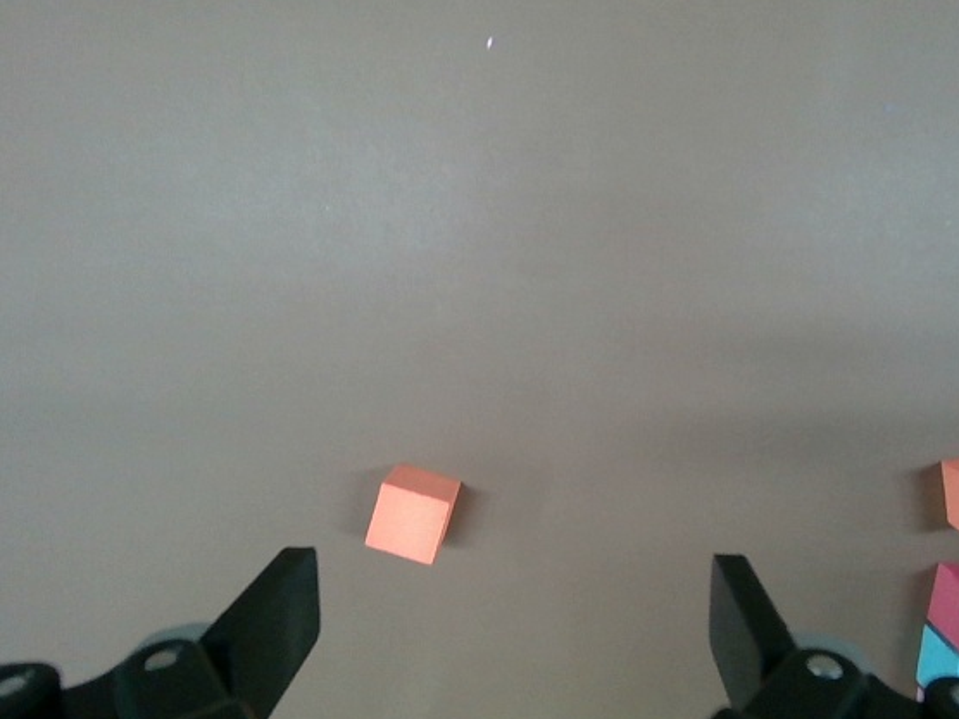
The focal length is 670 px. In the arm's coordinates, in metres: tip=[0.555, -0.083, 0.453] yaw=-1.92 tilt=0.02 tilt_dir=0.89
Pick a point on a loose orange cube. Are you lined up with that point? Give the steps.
Loose orange cube: at (413, 512)
Going straight down, the gripper lands at: (555, 363)
Error right in the picture ≈ -0.125 m
Error up in the picture ≈ -0.124 m
Picture right, in the arm's axes = (cos(yaw), sin(yaw)) = (cos(-1.92), sin(-1.92)) = (-0.342, -0.940)
Picture up, in the arm's axes = (-sin(yaw), cos(yaw)) = (0.940, -0.342)
Move = error right · picture right + error up · picture up = -0.125 · (-0.342, -0.940) + (-0.124) · (0.940, -0.342) = (-0.074, 0.160) m
Target = tip + move = (0.555, -0.083) + (-0.074, 0.160) = (0.481, 0.077) m
Length of the move = √((-0.074)² + 0.160²) = 0.176 m
Lined up (within 0.02 m)? 0.176 ≥ 0.02, so no
